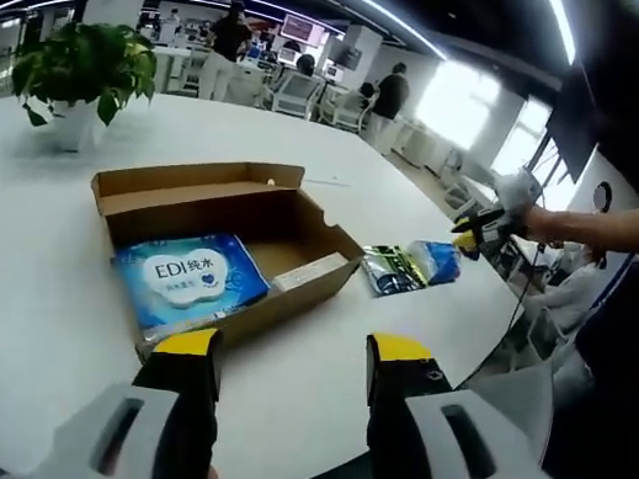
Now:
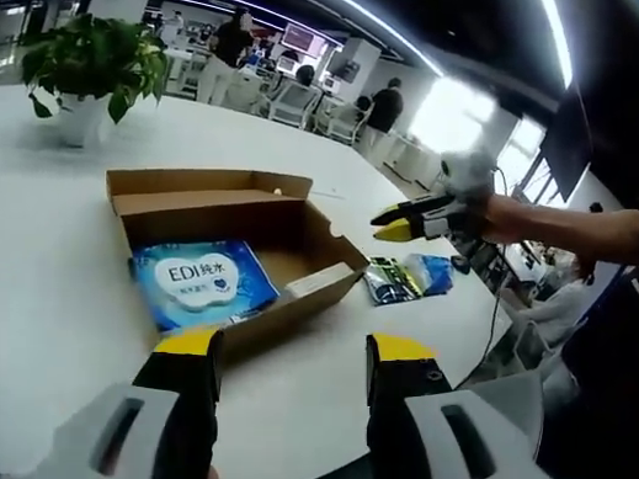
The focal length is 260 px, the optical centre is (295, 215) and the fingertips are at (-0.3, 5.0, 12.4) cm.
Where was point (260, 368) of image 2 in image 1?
[253, 362]
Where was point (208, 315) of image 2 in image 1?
[195, 311]
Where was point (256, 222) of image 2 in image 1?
[246, 214]
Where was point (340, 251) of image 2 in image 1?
[334, 241]
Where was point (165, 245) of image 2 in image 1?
[153, 242]
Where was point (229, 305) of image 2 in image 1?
[218, 301]
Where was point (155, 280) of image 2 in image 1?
[142, 278]
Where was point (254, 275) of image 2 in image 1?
[245, 269]
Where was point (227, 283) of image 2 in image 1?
[215, 278]
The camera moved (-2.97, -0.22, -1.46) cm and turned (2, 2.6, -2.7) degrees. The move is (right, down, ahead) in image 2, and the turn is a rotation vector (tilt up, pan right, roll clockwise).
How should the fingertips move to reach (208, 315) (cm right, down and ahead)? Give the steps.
In image 1: (195, 311)
Lens distortion: too large to triangulate
Depth by eye ≈ 25.8 cm
Right of the camera ≈ -9.5 cm
Down from the camera ≈ 11.0 cm
Offset = (right, down, depth) − fingertips = (-9.5, 11.0, 25.8) − (-0.3, 5.0, 12.4) = (-9.2, 6.0, 13.4) cm
Would closing now pinch that exact spot? no
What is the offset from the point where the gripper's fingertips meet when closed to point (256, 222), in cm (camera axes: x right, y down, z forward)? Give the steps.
In image 1: (246, 214)
Lens distortion: small
Without the rotation = (246, 214) rotated by (-2, -2.6, 2.7) degrees = (234, 220)
Shift in x = 234 − 256 = -22 px
Pixels from centre = 234 − 295 = -61 px
Depth = (focal length × move right − pixels from centre × move ahead) ÷ shift = (260 × (-2.97) − (-61) × (-1.46)) ÷ (-22) = (-772.2 − 89.06) ÷ (-22) = -861.26 ÷ (-22) = 39.1 cm
Right of the camera = (x − centre x) × depth ÷ focal length = (256 − 295) × 39.1 ÷ 260 = -5.9 cm
Down from the camera = (y − centre y) × depth ÷ focal length = (222 − 215) × 39.1 ÷ 260 = 1.1 cm
Offset = (right, down, depth) − fingertips = (-5.9, 1.1, 39.1) − (-0.3, 5.0, 12.4) = (-5.6, -3.9, 26.7) cm
Would closing now pinch that exact spot? no
